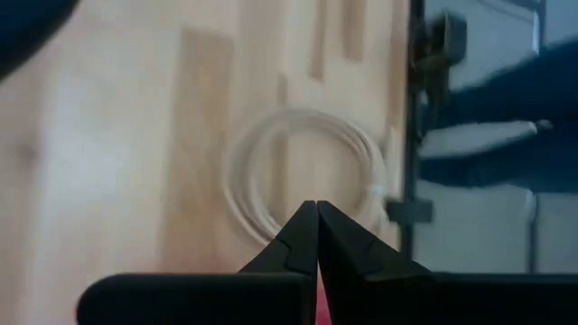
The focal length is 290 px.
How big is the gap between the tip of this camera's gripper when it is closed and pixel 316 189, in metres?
0.18

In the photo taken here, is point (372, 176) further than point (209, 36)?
Yes

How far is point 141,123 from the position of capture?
0.24m

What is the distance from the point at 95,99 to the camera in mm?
231

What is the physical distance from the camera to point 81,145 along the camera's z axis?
22.7 cm

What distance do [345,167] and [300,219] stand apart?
21.7cm

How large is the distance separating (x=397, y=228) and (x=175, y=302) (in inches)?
12.05

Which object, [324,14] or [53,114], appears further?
[324,14]

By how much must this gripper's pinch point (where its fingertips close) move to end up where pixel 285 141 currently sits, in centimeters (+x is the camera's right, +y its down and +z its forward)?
(-1.5, -4.2, 16.9)

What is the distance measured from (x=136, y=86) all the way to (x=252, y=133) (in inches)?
4.06

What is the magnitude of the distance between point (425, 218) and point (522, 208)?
1.26 m

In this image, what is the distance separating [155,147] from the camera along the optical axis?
0.800 ft

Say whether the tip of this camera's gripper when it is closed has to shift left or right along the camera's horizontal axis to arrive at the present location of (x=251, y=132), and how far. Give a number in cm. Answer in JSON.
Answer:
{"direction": "left", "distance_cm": 4.6}

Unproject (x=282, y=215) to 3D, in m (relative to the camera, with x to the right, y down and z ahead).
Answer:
(-0.008, 0.047, 0.276)

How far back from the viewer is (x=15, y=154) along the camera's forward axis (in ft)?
0.70

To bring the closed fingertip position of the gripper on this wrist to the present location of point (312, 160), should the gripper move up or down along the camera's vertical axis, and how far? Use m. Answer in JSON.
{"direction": "up", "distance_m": 0.024}

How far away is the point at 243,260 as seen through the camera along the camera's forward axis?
0.865 ft

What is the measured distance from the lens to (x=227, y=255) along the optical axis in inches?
10.22

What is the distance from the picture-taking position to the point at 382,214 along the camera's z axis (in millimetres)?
309

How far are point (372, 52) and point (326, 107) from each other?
3.27 inches

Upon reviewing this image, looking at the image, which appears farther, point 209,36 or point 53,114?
point 209,36

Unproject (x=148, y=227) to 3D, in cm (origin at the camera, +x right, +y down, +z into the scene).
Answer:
(-11.8, 5.2, 24.1)

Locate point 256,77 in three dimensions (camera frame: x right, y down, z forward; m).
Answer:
(-0.032, -0.082, 0.272)

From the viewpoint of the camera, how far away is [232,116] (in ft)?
0.87

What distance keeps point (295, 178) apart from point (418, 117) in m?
0.16
